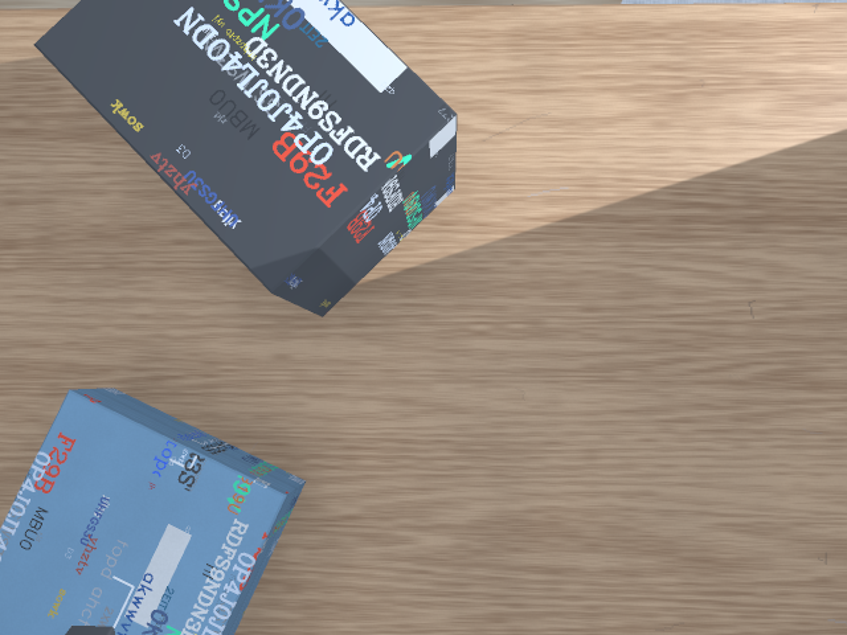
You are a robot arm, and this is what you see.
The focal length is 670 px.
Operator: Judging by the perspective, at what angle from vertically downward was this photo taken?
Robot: about 5°
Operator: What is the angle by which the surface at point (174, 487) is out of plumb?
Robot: about 90°
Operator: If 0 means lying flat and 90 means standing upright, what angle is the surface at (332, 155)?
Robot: about 0°
